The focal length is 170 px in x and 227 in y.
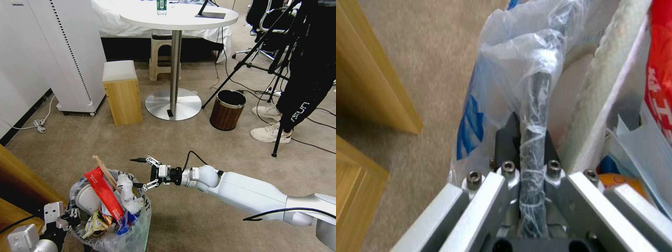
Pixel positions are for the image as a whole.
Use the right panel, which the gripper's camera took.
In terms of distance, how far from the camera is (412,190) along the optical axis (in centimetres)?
41.4

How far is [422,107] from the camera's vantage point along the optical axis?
494 millimetres

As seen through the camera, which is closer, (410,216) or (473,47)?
(410,216)

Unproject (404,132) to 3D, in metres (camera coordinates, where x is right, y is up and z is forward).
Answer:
(-0.271, -0.013, 0.464)

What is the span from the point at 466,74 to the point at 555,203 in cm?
49.7

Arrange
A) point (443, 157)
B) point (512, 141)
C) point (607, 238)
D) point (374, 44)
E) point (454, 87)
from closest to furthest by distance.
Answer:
point (607, 238)
point (512, 141)
point (374, 44)
point (443, 157)
point (454, 87)

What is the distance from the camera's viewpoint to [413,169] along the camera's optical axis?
1.415 ft

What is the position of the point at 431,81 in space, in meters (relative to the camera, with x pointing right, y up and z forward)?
(-0.224, 0.102, 0.528)

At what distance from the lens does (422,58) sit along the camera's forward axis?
55.6 cm

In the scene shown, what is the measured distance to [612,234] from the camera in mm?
62

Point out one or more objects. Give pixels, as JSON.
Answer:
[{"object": "trash bin", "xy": [532, 105]}]

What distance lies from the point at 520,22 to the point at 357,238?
1.494 feet

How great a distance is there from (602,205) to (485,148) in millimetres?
89

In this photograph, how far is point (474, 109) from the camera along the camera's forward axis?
0.440ft

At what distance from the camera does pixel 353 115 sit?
1.513 ft

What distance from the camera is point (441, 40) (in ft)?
1.939

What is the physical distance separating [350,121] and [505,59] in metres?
0.545

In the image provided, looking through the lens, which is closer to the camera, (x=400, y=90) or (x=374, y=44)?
(x=374, y=44)
